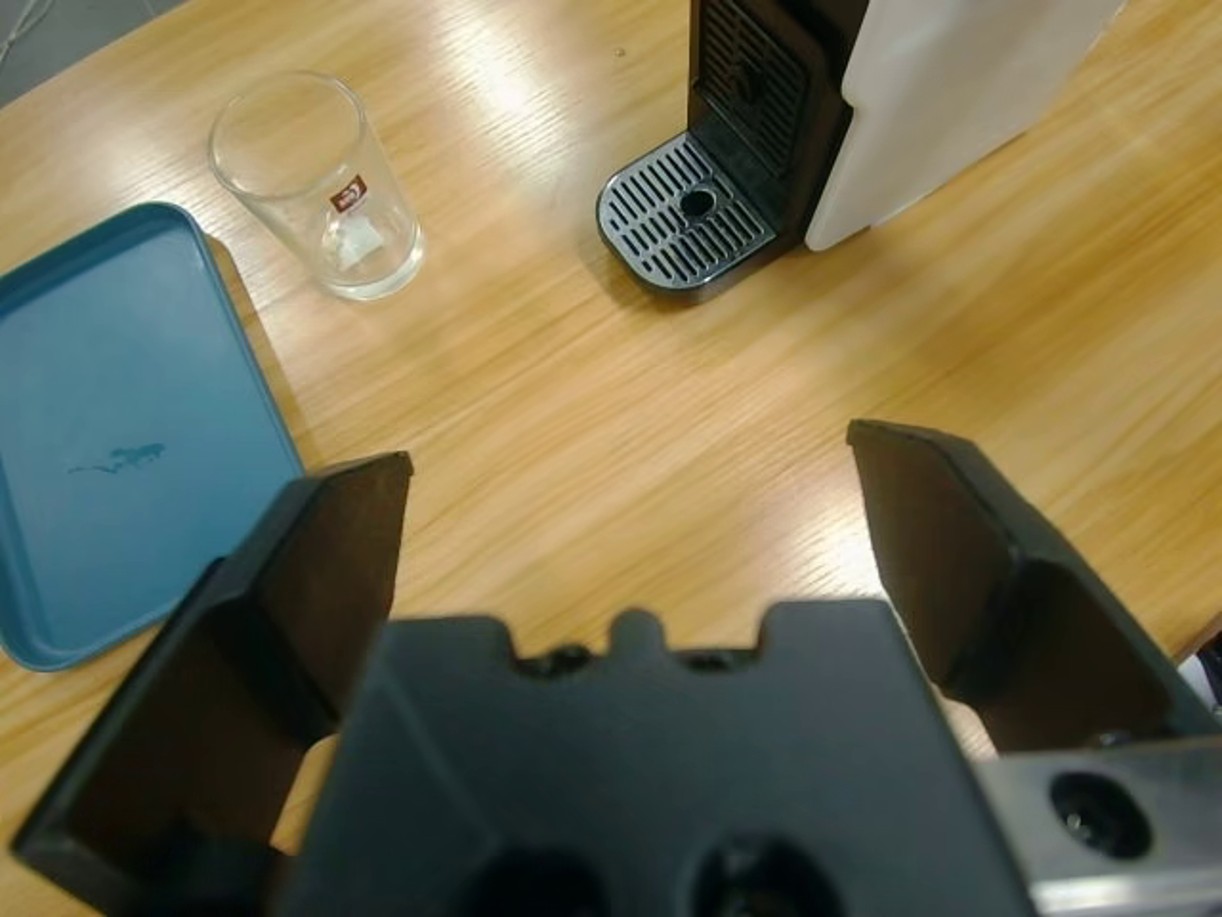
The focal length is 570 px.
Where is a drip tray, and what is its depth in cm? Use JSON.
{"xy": [676, 218], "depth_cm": 30.5}
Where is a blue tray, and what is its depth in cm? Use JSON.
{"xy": [146, 447], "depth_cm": 30.7}
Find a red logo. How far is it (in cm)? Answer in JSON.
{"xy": [354, 191], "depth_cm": 25.8}
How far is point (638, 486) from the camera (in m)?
0.298
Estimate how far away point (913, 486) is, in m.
0.095
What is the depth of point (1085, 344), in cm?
31.0
